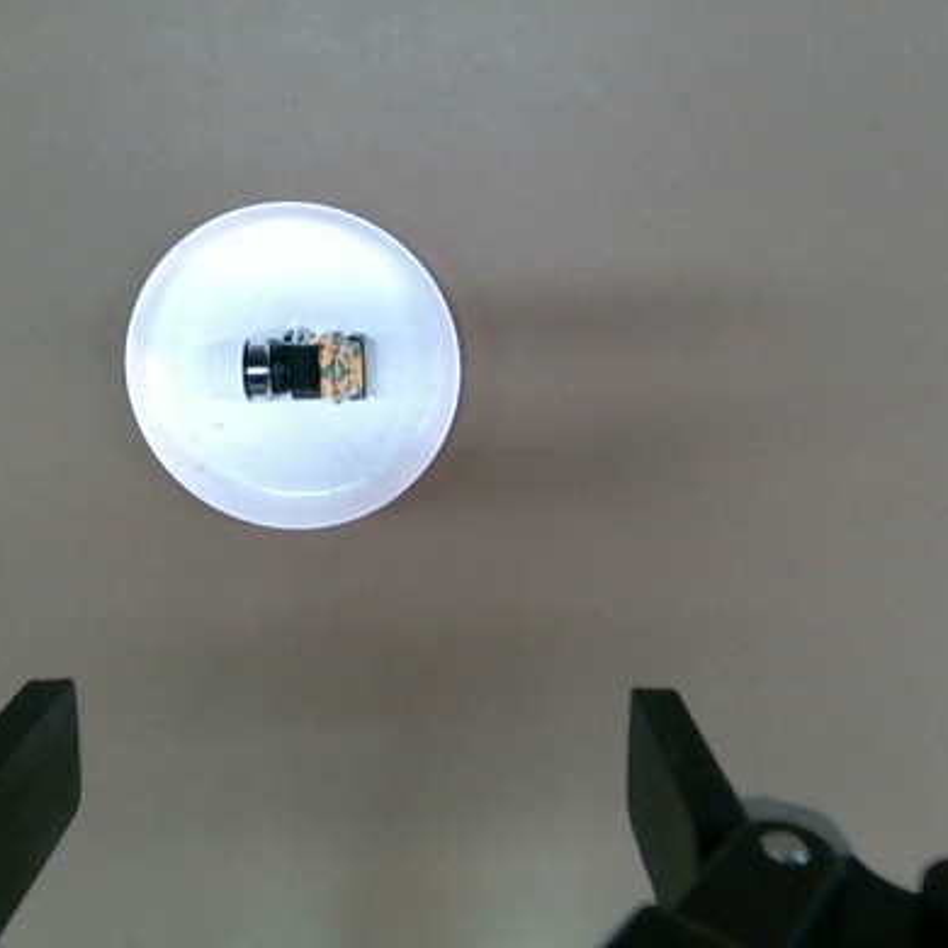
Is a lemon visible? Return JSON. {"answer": false}
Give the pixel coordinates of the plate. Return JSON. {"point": [200, 438]}
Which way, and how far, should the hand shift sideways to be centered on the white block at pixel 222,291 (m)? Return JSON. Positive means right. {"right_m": null}
